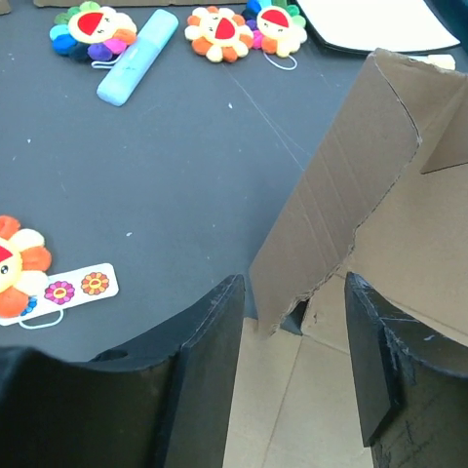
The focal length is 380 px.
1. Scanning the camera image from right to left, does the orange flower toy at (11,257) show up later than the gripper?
yes
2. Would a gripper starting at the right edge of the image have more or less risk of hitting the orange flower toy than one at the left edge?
less
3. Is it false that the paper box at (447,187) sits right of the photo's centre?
no
